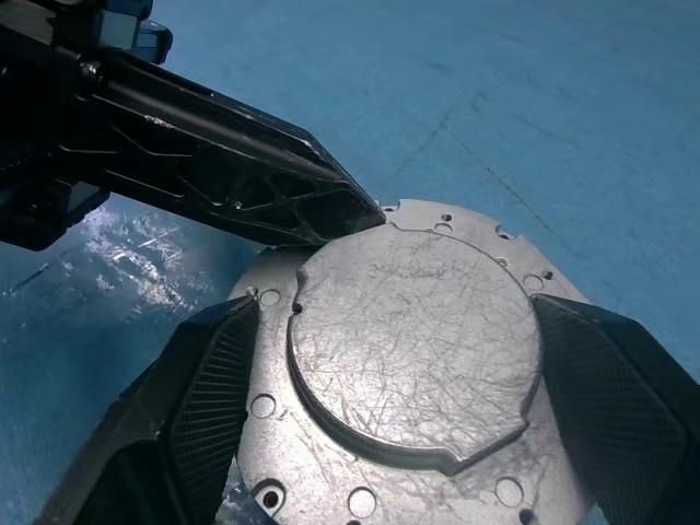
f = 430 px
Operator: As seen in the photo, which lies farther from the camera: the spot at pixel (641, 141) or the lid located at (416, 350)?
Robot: the spot at pixel (641, 141)
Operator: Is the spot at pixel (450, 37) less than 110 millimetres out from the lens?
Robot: no
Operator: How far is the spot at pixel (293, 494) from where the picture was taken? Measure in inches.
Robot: 3 inches
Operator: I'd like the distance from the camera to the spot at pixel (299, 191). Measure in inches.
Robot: 4 inches
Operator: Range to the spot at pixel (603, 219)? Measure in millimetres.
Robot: 171 millimetres
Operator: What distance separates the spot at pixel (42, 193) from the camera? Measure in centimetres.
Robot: 9 centimetres
